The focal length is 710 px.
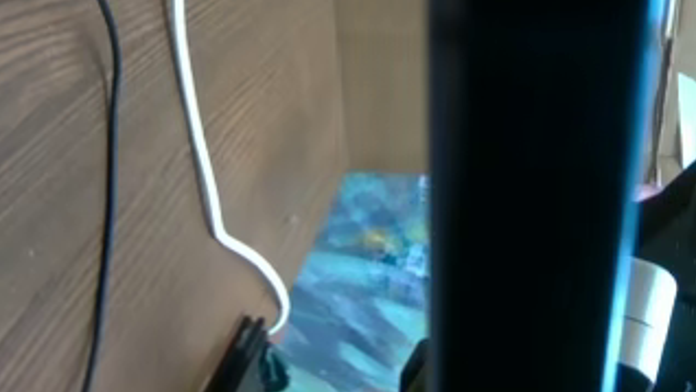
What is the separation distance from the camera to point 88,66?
17.45 inches

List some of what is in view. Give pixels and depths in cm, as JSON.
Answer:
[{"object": "phone", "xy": [546, 77], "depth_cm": 4.5}]

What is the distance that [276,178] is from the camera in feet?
2.484

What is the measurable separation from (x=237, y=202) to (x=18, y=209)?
0.914ft

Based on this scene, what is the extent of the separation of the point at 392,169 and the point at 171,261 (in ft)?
1.817

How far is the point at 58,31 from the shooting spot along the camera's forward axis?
41.5 cm

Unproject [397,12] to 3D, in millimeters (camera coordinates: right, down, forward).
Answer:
(66, -245, 936)

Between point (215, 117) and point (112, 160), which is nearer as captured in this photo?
point (112, 160)

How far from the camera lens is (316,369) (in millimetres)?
1294

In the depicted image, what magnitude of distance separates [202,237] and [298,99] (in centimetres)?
26.2

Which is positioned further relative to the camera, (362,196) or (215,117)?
(362,196)

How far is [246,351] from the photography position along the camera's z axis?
0.660m

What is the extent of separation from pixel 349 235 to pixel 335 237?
2.1cm

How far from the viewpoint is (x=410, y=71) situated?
3.207 feet

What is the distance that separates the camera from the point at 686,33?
0.836m

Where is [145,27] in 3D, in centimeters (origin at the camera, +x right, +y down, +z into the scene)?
(-13.4, -11.4, 50.0)

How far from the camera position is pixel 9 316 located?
396 millimetres

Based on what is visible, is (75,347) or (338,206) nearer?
(75,347)
